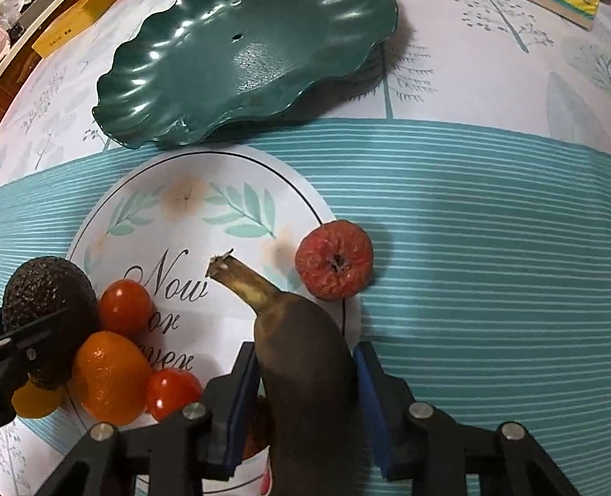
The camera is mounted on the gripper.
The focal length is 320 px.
What is the depth value of the spot at [384, 184]?
A: 10.4 centimeters
B: 14.7 centimeters
C: 20.8 centimeters
B
Depth estimate for the spot at [221, 359], please.
A: 13.7 centimeters
B: 1.8 centimeters
C: 6.9 centimeters
D: 3.5 centimeters
A
What's the depth of the spot at [277, 107] in this frame?
A: 8.2 centimeters
B: 14.8 centimeters
B
Which is the closer of the two, the spot at [327, 291] or the spot at [72, 237]?
A: the spot at [72, 237]
B: the spot at [327, 291]
B
What's the camera depth reading for the spot at [363, 94]?
A: 16.8 centimeters
B: 4.5 centimeters
C: 8.7 centimeters
A
